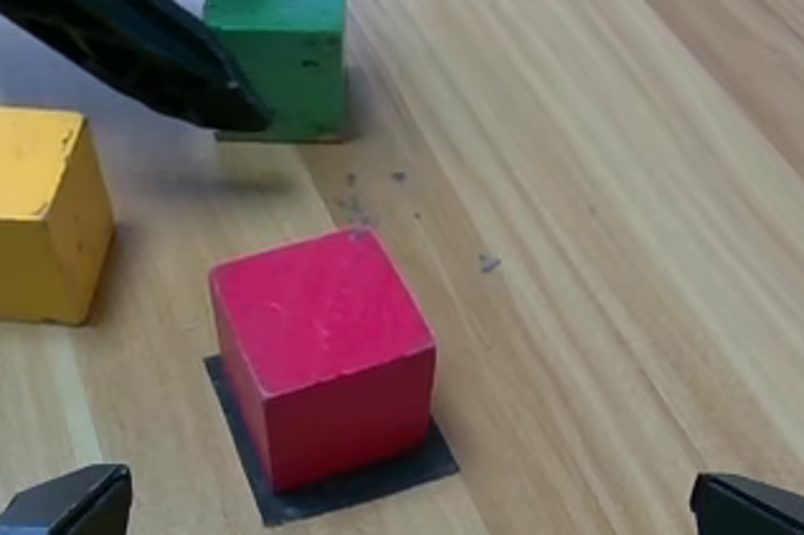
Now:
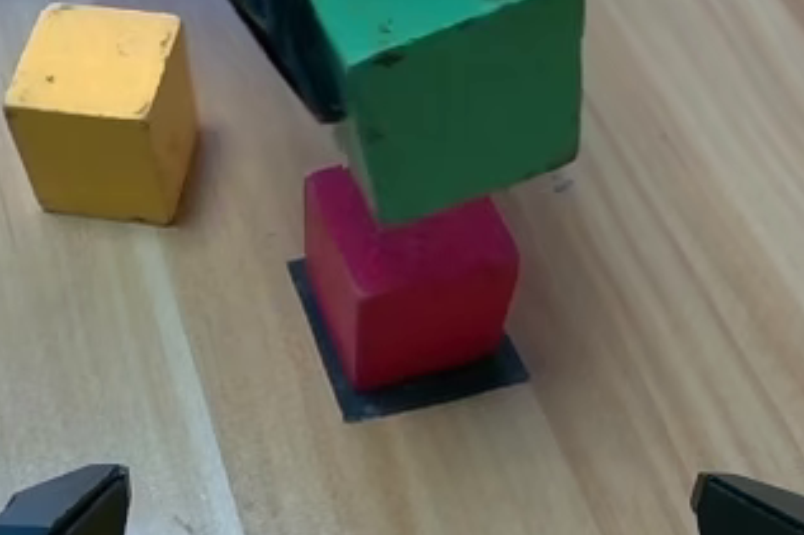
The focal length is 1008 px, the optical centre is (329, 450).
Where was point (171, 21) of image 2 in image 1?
[73, 119]
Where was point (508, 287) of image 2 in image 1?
[426, 378]
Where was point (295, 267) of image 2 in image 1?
[212, 364]
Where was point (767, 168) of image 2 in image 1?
[701, 238]
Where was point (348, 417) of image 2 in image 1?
[268, 521]
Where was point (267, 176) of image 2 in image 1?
[184, 270]
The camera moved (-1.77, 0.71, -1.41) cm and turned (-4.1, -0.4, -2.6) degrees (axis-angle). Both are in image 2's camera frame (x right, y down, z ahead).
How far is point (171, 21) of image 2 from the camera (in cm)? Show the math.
In image 1: (73, 119)
Lens distortion: small
Without the rotation = (73, 119) rotated by (4.1, 0.4, 2.6) degrees = (91, 26)
Shift in x = 91 - 171 = -80 px
Pixels from centre = 91 - 329 = -238 px
Depth = (focal length · move right - pixels from centre · move ahead) / shift = (1008 · (-1.77) - (-238) · (-1.41)) / (-80) = (-1784.16 - 335.58) / (-80) = -2119.74 / (-80) = 26.5 cm
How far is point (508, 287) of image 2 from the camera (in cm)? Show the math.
In image 1: (426, 378)
Lens distortion: small
Without the rotation = (426, 378) rotated by (4.1, 0.4, 2.6) degrees = (439, 310)
Shift in x = 439 - 508 = -69 px
Pixels from centre = 439 - 329 = 110 px
Depth = (focal length · move right - pixels from centre · move ahead) / shift = (1008 · (-1.77) - 110 · (-1.41)) / (-69) = (-1784.16 - (-155.1)) / (-69) = -1629.06 / (-69) = 23.6 cm
